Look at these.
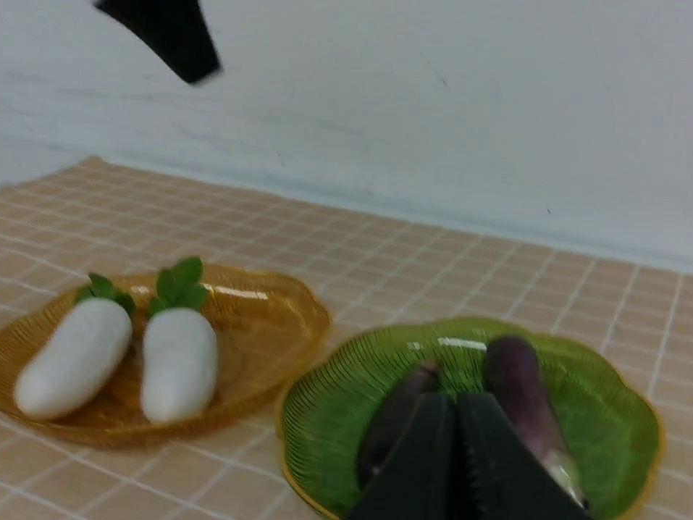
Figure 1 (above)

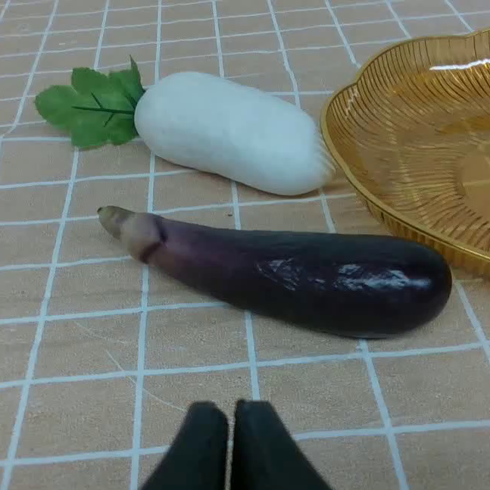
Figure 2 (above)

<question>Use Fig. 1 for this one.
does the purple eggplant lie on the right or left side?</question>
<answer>Right</answer>
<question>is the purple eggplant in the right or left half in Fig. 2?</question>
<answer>Right</answer>
